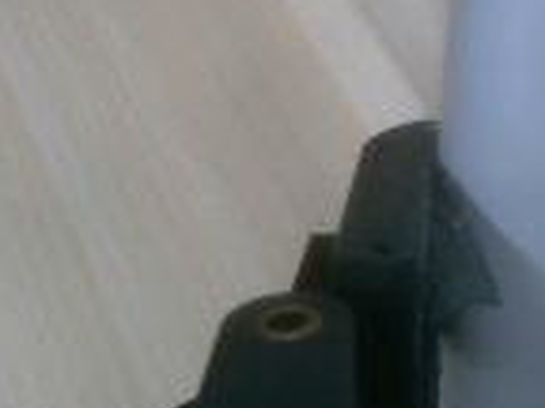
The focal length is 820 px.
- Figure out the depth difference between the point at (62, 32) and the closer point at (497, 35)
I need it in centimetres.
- 17.8 cm
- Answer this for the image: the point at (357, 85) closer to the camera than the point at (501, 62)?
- no
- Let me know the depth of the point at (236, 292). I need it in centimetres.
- 22.2 cm
